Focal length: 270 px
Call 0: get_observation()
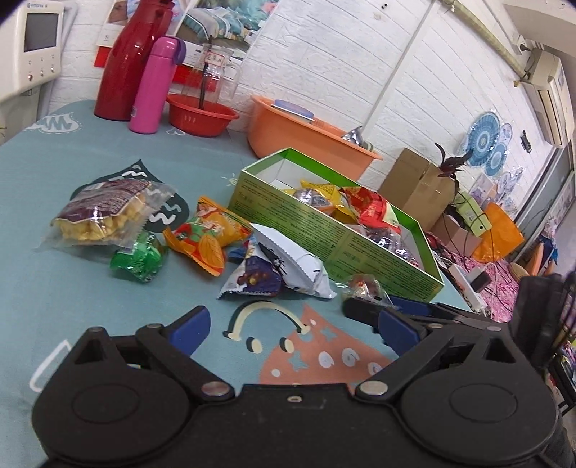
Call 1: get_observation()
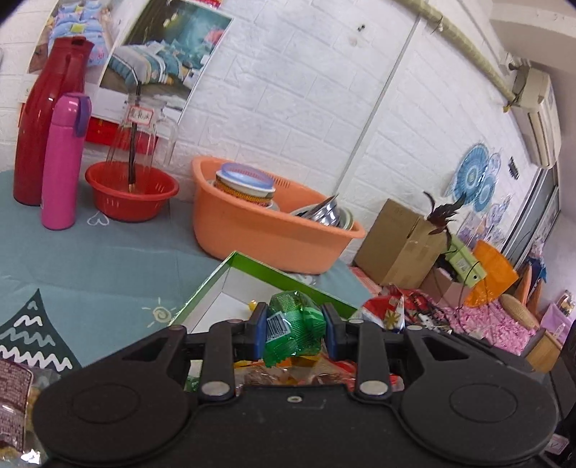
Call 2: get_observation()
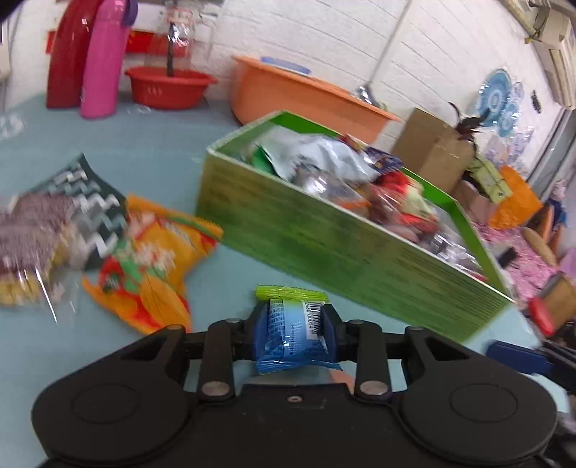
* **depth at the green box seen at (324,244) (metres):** 0.18
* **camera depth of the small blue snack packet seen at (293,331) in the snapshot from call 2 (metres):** 0.13
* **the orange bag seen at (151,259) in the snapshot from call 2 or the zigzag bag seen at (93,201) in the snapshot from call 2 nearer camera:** orange bag
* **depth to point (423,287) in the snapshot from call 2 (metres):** 0.18
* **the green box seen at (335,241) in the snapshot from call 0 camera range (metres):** 0.29
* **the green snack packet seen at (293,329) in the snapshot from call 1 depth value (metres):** 0.13
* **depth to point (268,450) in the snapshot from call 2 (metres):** 0.04
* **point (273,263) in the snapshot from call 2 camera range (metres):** 0.20
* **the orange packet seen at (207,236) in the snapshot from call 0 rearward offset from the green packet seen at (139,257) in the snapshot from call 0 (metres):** 0.05
